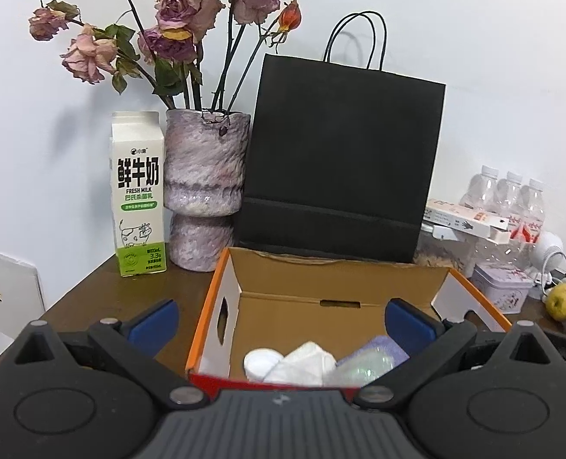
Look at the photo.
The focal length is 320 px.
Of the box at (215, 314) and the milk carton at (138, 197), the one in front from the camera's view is the box.
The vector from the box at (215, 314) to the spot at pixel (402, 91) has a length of 35.8 centimeters.
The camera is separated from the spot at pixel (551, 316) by 43.3 centimeters.
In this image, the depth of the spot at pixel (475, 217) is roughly 41.9 centimeters.
